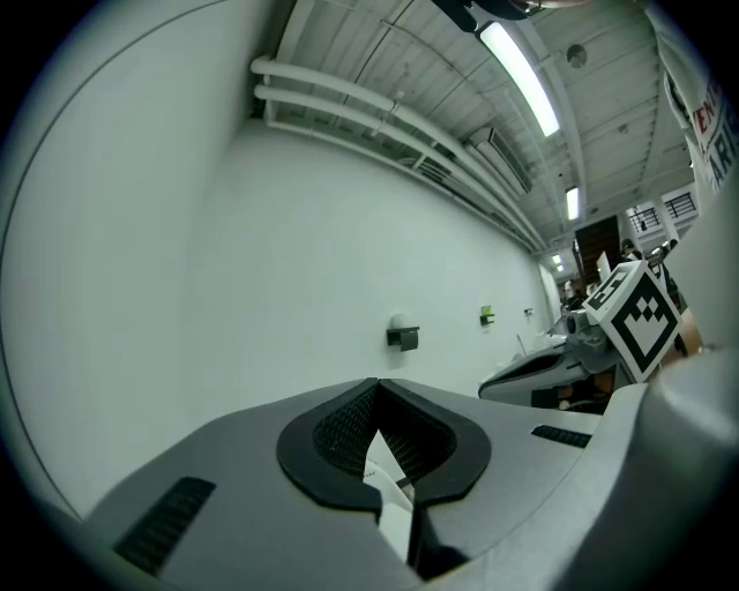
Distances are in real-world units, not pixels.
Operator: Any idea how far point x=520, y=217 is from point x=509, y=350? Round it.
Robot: 2.1 m or so.
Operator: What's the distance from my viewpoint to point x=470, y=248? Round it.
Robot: The camera is 1.8 m from point x=470, y=248.
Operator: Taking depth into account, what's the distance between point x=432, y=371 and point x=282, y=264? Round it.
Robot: I'd say 1.2 m.
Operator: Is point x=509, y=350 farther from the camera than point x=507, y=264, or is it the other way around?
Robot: Probably point x=507, y=264.
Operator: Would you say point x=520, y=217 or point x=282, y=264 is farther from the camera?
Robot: Looks like point x=520, y=217.
